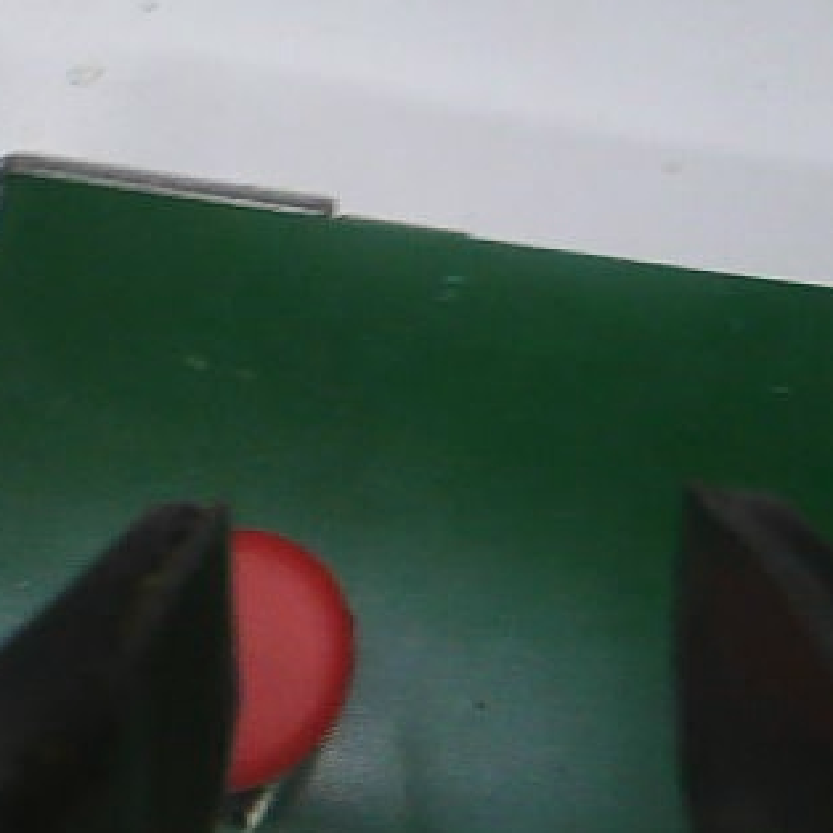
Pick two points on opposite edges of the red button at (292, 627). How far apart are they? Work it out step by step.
Physical size ≈ 3.8 cm
Endpoints: (289, 774), (294, 543)
Size in pixels = √((294 - 289)² + (774 - 543)²) = 231 px
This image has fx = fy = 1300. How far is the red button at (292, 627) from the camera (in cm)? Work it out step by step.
Distance from the camera = focal length × physical size / size in pixels = 1300 × 3.8 / 231 = 21.4 cm
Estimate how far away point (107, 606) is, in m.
0.09
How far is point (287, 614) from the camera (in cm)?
22.1
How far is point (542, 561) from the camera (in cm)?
28.0
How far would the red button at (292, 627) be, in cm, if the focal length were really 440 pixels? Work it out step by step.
Distance from the camera = focal length × physical size / size in pixels = 440 × 3.8 / 231 = 7.2 cm
